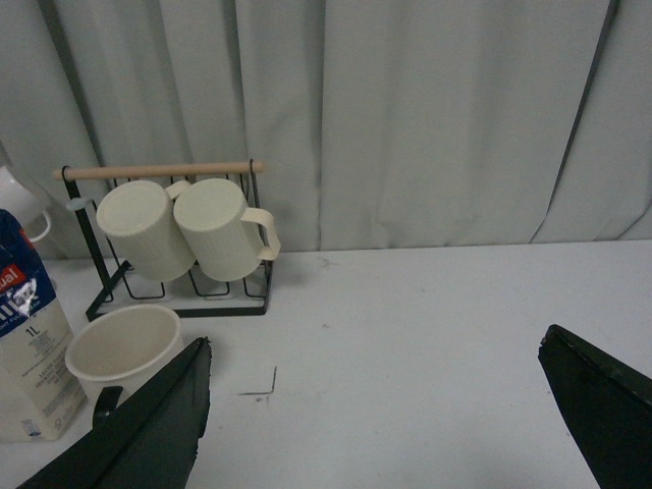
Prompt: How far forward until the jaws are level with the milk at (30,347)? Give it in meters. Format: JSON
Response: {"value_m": 0.163}

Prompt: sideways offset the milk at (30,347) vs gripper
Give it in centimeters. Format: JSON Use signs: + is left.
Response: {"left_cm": 24.7}

